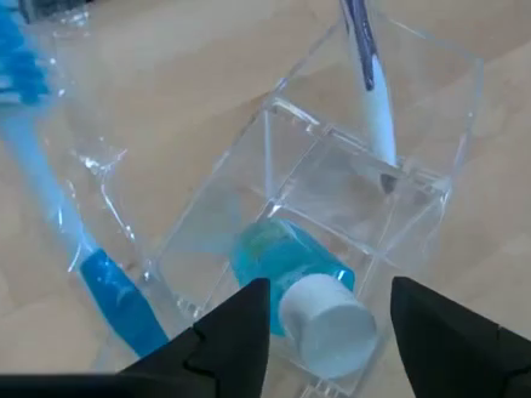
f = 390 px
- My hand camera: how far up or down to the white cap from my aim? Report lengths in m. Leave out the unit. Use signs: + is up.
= -0.003
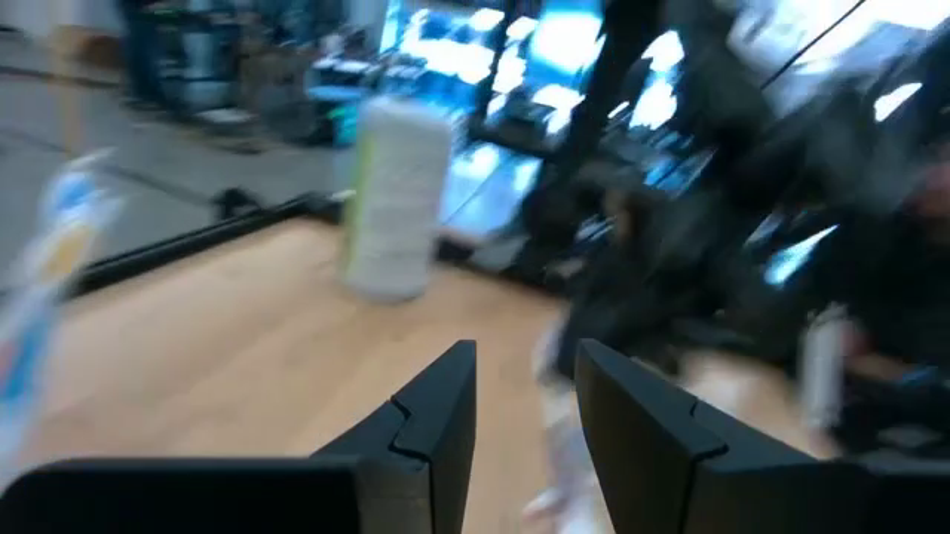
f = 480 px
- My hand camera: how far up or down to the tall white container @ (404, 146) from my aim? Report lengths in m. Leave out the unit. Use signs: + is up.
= 0.009
